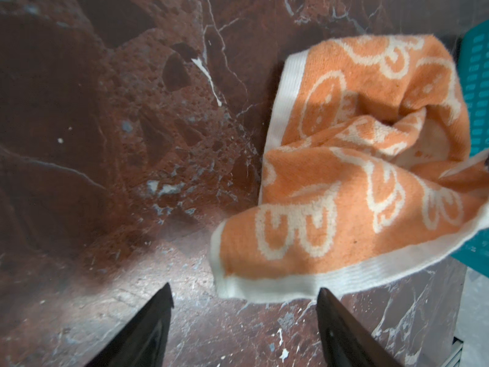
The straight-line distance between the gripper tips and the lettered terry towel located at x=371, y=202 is 8.1 centimeters.
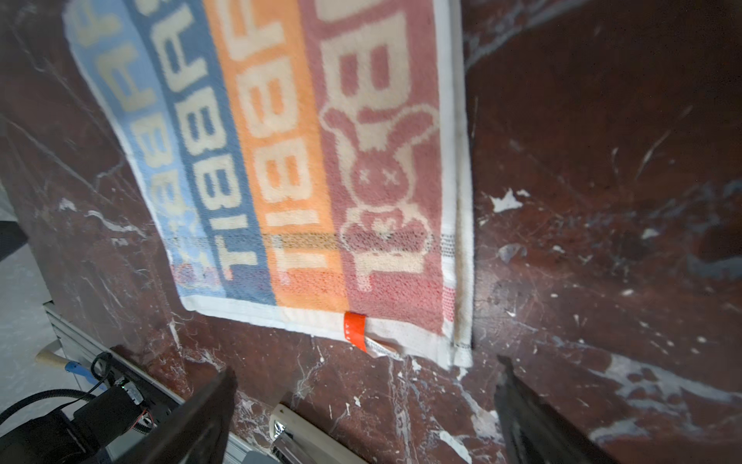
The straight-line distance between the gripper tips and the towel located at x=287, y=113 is 13.1 centimeters.
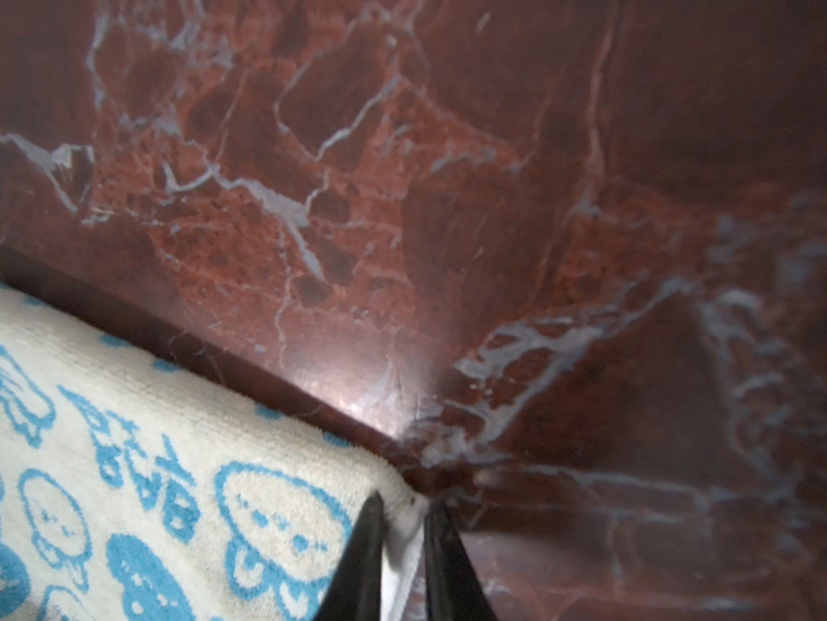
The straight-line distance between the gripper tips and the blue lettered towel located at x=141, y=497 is 10.2 centimeters.
